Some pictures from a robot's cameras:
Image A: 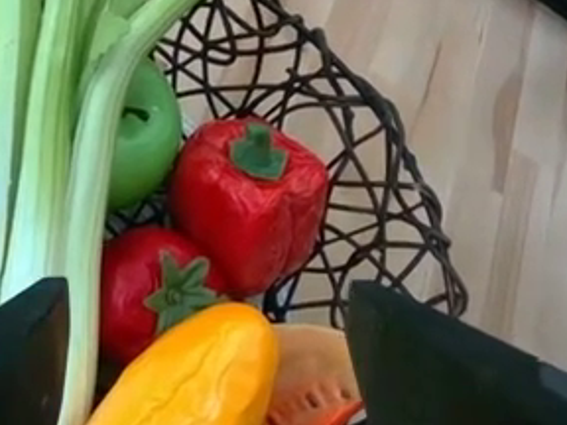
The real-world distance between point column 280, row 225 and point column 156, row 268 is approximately 0.059 m.
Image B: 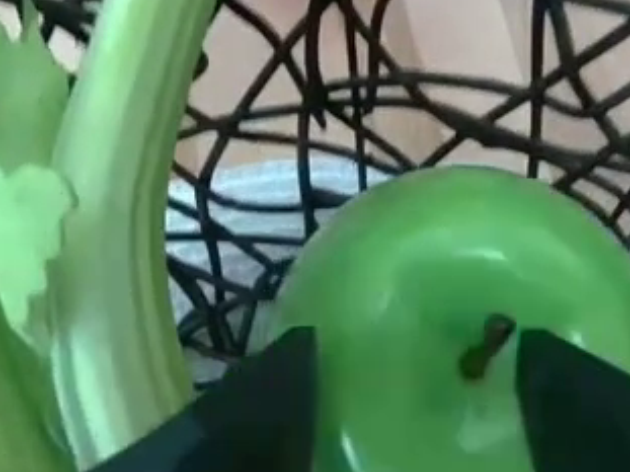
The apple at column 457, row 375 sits 0.112 m from the camera.
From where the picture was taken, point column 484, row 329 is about 0.111 m away.
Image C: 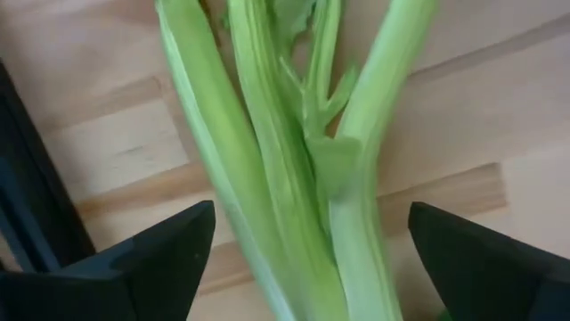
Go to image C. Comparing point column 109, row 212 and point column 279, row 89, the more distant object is point column 109, row 212.
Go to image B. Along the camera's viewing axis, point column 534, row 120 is 0.200 m out.
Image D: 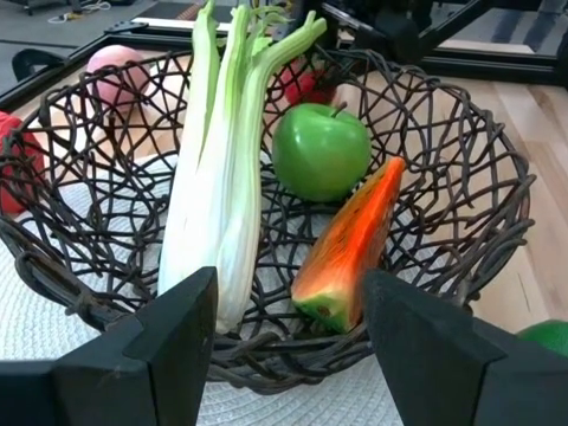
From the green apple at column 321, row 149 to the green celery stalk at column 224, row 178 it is 0.098 m.
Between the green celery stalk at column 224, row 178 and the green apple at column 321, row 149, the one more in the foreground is the green celery stalk.
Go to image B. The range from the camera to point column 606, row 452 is 0.073 m.
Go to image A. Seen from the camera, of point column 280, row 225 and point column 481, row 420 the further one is point column 280, row 225.
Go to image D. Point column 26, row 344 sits 0.231 m from the camera.
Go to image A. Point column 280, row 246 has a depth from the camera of 0.294 m.
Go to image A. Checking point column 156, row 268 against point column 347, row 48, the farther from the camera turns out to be point column 347, row 48.
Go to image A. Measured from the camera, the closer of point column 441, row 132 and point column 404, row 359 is point column 404, row 359.
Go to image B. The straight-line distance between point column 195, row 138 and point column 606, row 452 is 0.169 m.
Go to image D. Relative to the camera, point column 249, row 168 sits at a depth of 0.239 m.
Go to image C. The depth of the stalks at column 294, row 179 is 0.103 m.
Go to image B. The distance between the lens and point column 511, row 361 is 0.113 m.
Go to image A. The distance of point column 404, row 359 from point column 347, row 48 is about 0.407 m.
